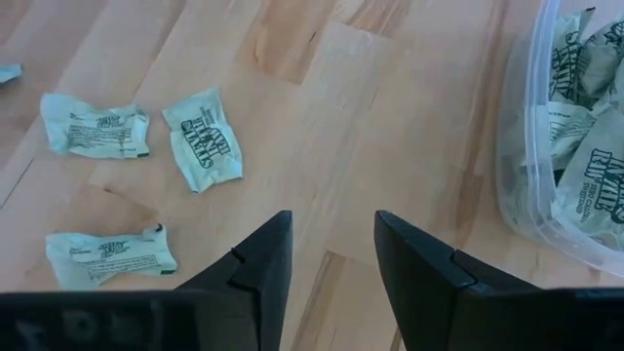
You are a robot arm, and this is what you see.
[request] Find the depth of point (263, 231).
[reply] About 8.9 centimetres.
[request] Find the depth of point (306, 79).
[reply] About 18.1 centimetres.
[request] Find the depth of point (48, 58).
[reply] About 18.4 centimetres.
[request] Find the depth of point (621, 221).
[reply] About 11.9 centimetres.
[request] Find the depth of point (379, 283).
[reply] About 15.3 centimetres.
[request] Find the depth of point (387, 232).
[reply] About 8.9 centimetres.
[request] Is point (130, 136) in excess of 6.9 centimetres from the lens? True or false?
[reply] True.
[request] Calculate the distance from point (263, 231) to point (48, 58).
[reply] About 19.0 centimetres.
